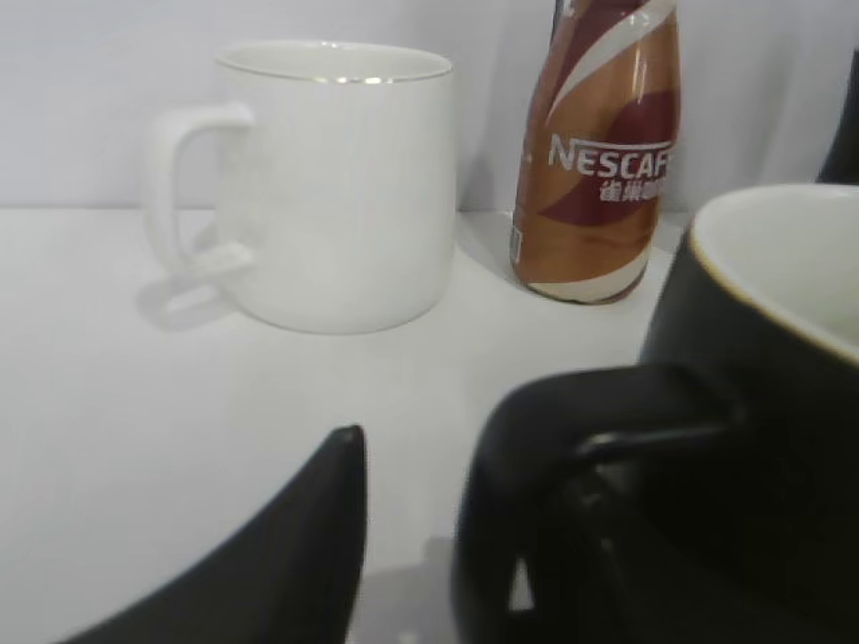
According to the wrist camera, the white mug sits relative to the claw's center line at 2.6 centimetres up.
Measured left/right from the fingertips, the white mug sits 3.3 centimetres to the left.
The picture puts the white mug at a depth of 21.1 centimetres.
